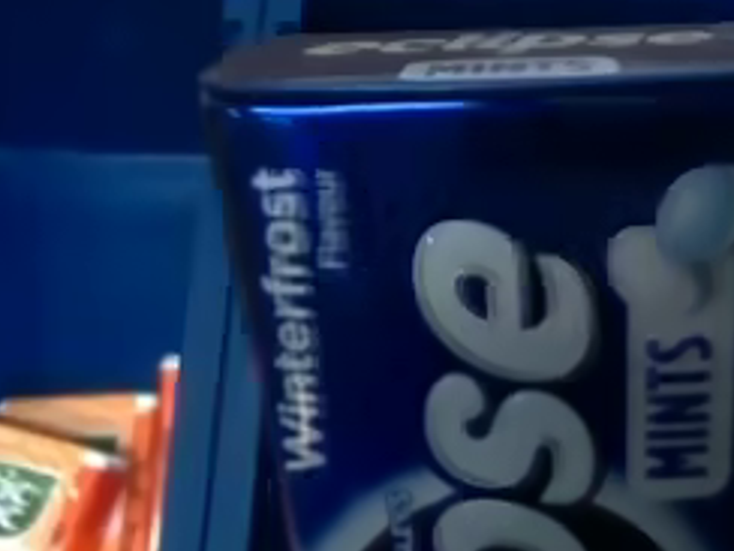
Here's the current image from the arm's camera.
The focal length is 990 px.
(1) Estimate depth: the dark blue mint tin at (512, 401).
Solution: The scene depth at the dark blue mint tin at (512, 401) is 6.1 cm.
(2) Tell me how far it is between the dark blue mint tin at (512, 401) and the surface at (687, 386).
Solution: The direct distance between the dark blue mint tin at (512, 401) and the surface at (687, 386) works out to 1.1 cm.
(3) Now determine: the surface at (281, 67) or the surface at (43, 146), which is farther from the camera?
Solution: For the surface at (281, 67) versus the surface at (43, 146), the deeper object is the surface at (43, 146).
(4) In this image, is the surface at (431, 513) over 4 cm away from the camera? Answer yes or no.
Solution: yes
